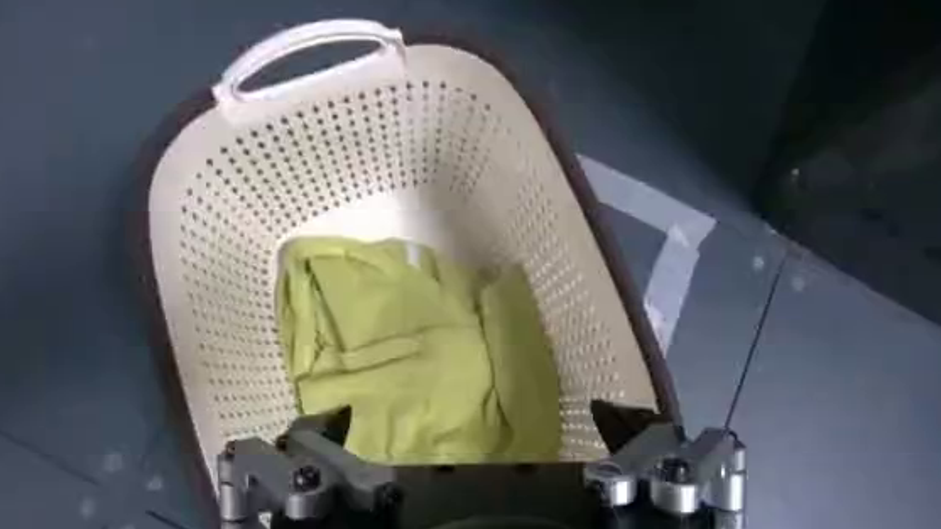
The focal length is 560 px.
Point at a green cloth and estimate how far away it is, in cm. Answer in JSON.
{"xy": [409, 349], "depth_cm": 53.8}
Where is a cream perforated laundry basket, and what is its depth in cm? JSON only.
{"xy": [402, 156], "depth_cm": 56.0}
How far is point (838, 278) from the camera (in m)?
0.629
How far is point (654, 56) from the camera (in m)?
0.691
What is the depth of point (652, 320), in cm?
60.9
